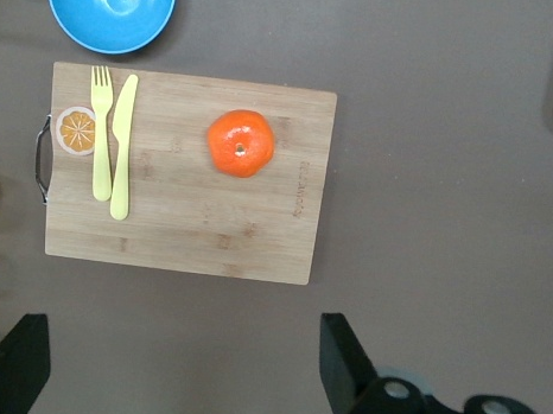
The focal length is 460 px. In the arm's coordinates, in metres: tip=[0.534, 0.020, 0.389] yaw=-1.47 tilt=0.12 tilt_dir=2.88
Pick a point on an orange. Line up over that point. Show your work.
Orange: at (241, 138)
Where the gripper would land: (218, 147)
Gap right in the picture: about 0.024 m
Gap up in the picture: about 0.010 m
Picture right, in the arm's axes = (cos(yaw), sin(yaw)) = (cos(-1.47), sin(-1.47)) = (0.101, -0.995)
Picture up, in the arm's axes = (-sin(yaw), cos(yaw)) = (0.995, 0.101)
Move = gap right * picture right + gap up * picture up = 0.024 * (0.101, -0.995) + 0.010 * (0.995, 0.101) = (0.012, -0.023) m
Goal = tip + move = (0.534, 0.020) + (0.012, -0.023) = (0.546, -0.003) m
Length of the move = sqrt(0.012^2 + (-0.023)^2) = 0.026 m
Already lined up (within 0.02 m)? 0.026 >= 0.02, so no
